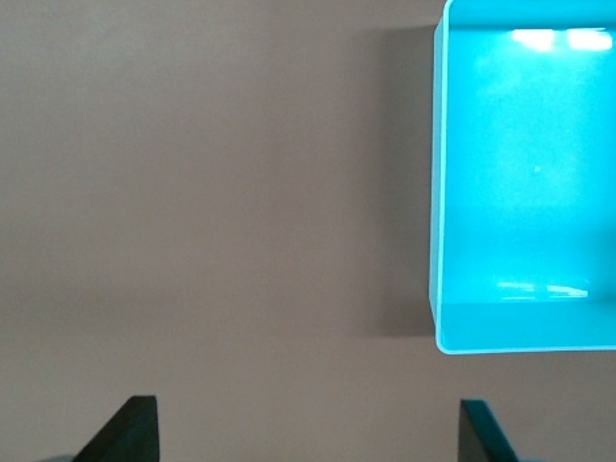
Prompt: Please tell me the depth of the surface at (580, 20) as seen from the camera.
Response: 48cm.

Prompt: Depth estimate for the surface at (77, 410), please.
Response: 63cm.

Prompt: Distance from the surface at (580, 20) to the surface at (221, 39)?
Response: 36cm.

Prompt: So how far away from us is the surface at (529, 114) in this picture?
Response: 52cm.

Prompt: I'm checking: the surface at (271, 112) further than 87cm from the camera? (yes/no)
Response: No.

Prompt: Estimate how far from the lens the surface at (478, 40) is.
Response: 51cm.

Prompt: how far away is the surface at (307, 0) from the camera in this shot
Response: 51cm.

